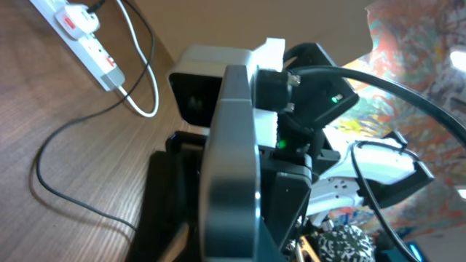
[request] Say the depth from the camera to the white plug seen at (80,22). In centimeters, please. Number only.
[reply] 38.8
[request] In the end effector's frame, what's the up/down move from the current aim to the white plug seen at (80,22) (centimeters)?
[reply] up: 6.4
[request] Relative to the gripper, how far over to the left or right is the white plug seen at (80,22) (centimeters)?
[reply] left: 25.4
